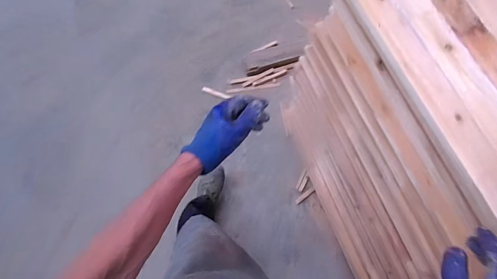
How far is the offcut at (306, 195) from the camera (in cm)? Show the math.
Endpoints: (295, 203), (314, 187)
Physical size ≈ 10.4 cm
Size in the image = √((314 - 295)² + (203 - 187)²) = 25 px
Focal length ≈ 310 px
Depth = focal length · physical size / size in the image = 310 · 10.4 / 25 = 129.0 cm
